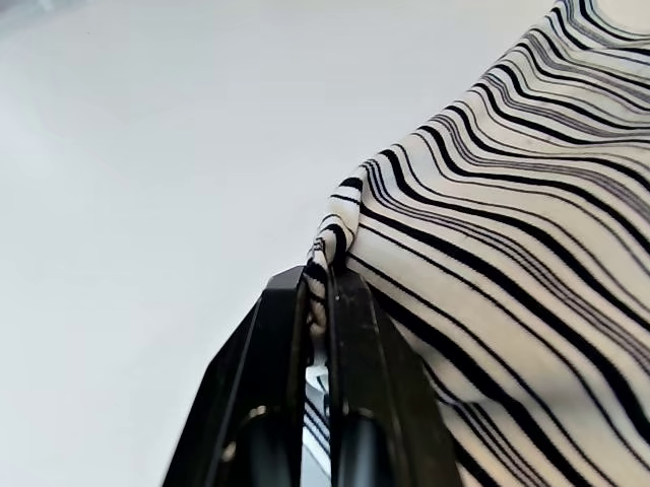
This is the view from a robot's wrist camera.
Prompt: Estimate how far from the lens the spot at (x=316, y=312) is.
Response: about 78 millimetres

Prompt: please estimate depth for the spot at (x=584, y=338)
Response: about 75 millimetres

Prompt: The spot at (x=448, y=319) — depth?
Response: about 82 millimetres

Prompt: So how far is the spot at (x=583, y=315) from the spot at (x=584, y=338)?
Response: about 6 millimetres

